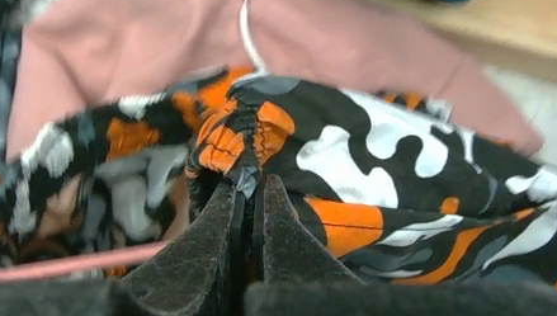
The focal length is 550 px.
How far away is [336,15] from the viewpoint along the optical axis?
0.406 m

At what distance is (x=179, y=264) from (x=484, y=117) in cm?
40.9

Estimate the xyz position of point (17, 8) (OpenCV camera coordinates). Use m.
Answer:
(-0.254, -0.146, 0.522)

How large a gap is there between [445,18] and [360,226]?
13.97 inches

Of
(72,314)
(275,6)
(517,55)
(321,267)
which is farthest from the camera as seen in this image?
(517,55)

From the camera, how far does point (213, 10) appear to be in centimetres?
38.6

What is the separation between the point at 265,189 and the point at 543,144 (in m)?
0.415

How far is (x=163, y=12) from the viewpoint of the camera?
396mm

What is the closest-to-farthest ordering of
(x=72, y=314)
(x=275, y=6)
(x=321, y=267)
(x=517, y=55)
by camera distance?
(x=72, y=314) → (x=321, y=267) → (x=275, y=6) → (x=517, y=55)

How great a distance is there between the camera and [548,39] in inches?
18.44

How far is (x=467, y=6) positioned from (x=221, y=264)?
1.613ft

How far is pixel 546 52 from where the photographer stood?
0.467 m

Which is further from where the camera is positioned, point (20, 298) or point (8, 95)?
point (8, 95)

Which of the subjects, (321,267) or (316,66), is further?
(316,66)

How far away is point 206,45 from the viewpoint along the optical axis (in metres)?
0.392

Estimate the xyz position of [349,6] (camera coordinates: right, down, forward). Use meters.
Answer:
(0.054, -0.115, 0.410)

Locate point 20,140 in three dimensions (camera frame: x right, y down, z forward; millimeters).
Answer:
(-195, -14, 415)

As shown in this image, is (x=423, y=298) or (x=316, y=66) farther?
(x=316, y=66)

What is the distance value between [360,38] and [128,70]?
0.178 m

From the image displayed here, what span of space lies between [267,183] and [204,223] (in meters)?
0.033

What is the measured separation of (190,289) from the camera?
0.248ft

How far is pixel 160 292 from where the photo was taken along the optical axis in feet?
0.248

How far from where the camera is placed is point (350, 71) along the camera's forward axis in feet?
1.348
